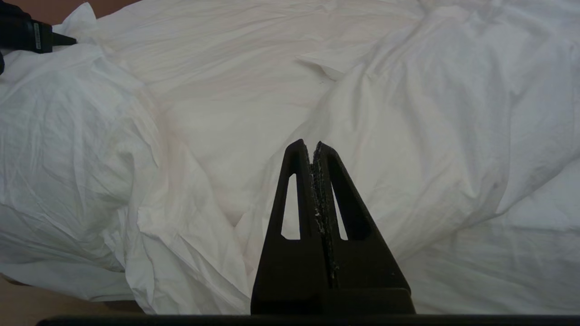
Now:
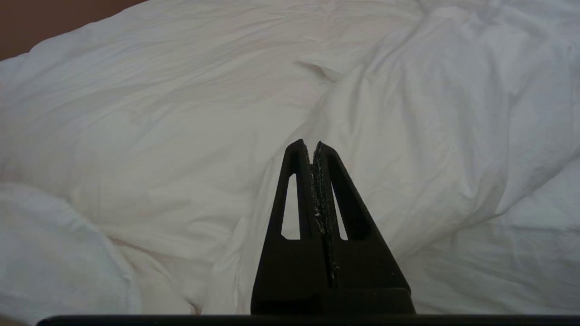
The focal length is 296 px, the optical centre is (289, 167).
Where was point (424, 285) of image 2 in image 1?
[424, 284]
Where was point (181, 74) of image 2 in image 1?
[181, 72]
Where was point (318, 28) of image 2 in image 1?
[318, 27]
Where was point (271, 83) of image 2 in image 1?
[272, 81]
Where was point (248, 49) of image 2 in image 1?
[249, 47]
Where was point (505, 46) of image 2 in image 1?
[506, 45]
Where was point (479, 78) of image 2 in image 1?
[481, 77]
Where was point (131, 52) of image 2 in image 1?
[130, 49]
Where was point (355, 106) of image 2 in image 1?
[357, 105]
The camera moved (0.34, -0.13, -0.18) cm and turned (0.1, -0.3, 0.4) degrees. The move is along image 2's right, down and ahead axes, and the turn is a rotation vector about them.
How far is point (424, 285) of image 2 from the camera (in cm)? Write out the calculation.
Match in image 1: (424, 284)
Lens distortion: small
Corrected for the turn = (424, 284) rotated by (-0.1, 0.3, -0.4) degrees = (427, 284)
Disparity in x = 427 - 424 = 3 px, too small to triangulate
Depth ~ 45.5 cm
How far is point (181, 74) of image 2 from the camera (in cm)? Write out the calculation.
Match in image 1: (181, 72)
Lens distortion: small
Corrected for the turn = (181, 72) rotated by (-0.1, 0.3, -0.4) degrees = (182, 73)
Disparity in x = 182 - 181 = 1 px, too small to triangulate
Depth ~ 61.1 cm
